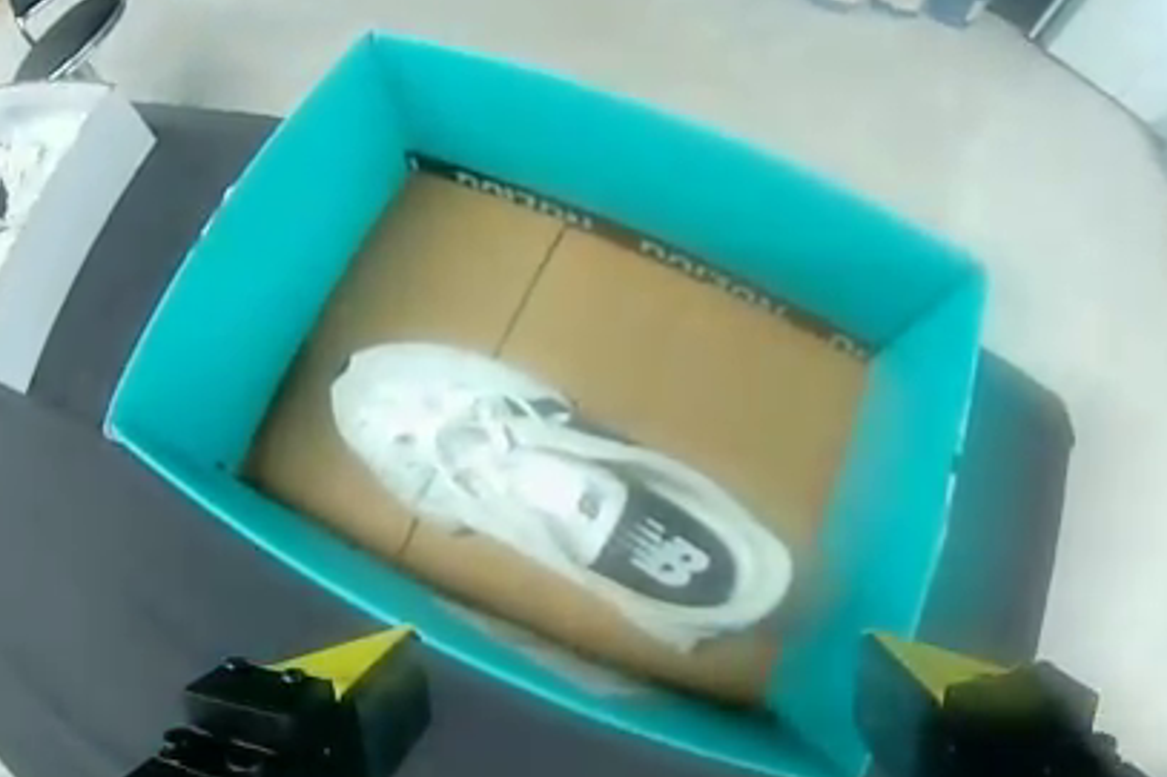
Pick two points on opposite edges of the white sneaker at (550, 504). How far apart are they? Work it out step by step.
Actual span ~ 7.3 cm
Edges: (525, 554), (589, 429)
Apparent span = sqrt((589 - 525)**2 + (554 - 429)**2) = 140 px
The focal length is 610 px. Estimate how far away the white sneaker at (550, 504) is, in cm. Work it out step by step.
Depth = focal length * actual span / apparent span = 610 * 7.3 / 140 = 31.8 cm
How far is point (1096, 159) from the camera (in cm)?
166.2
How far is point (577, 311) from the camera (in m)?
0.424
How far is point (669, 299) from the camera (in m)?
0.434
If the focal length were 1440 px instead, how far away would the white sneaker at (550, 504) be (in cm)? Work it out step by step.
Depth = focal length * actual span / apparent span = 1440 * 7.3 / 140 = 75.1 cm
